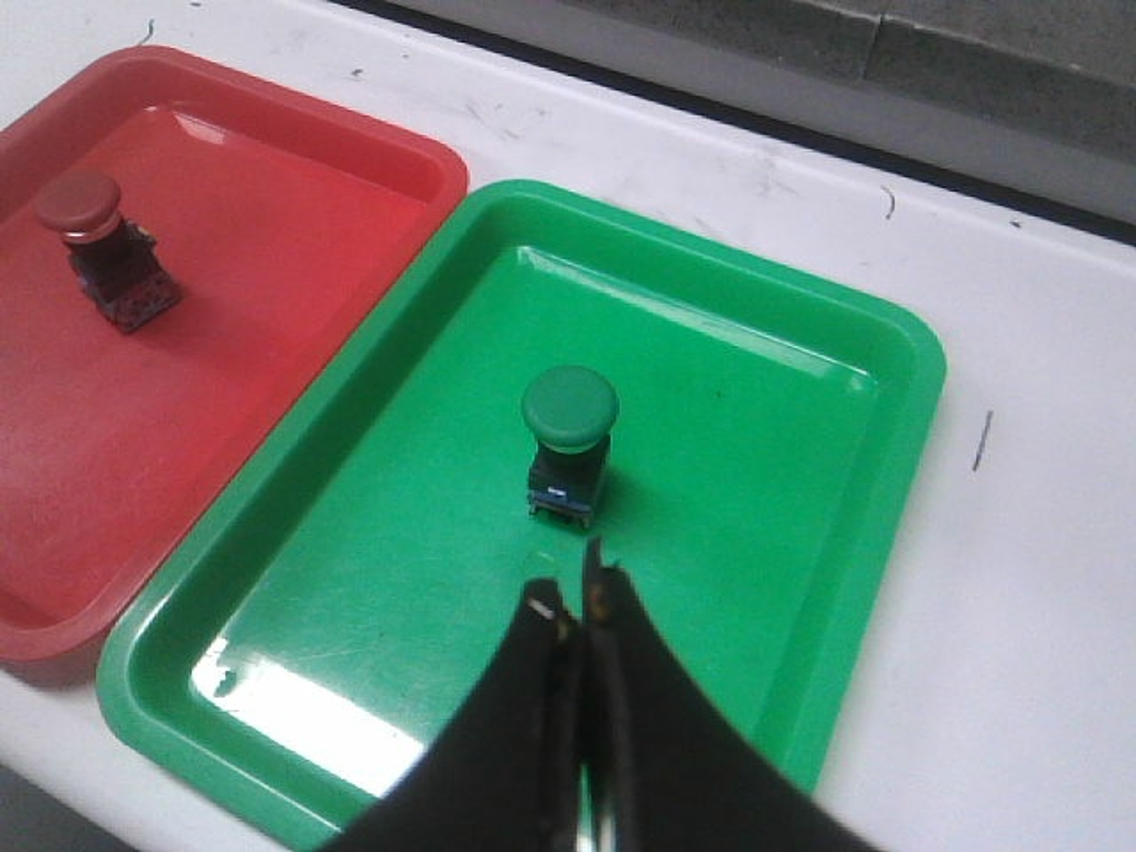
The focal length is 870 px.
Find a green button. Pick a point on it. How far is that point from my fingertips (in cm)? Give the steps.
Where the fingertips would meet: at (585, 645), depth: about 11.7 cm
Green button: at (570, 407), depth: about 34.0 cm
Ahead = object depth - fingertip depth = 34.0 - 11.7 = 22.3 cm
Right of the fingertips: about 0.0 cm
Down from the fingertips: about -3.1 cm
Straight-line distance = sqrt(ahead^2 + right^2 + down^2) = sqrt(22.3^2 + 0.0^2 + (-3.1)^2) = 22.5 cm
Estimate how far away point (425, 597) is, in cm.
37.5
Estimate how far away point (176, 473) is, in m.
0.404
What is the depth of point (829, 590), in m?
0.357
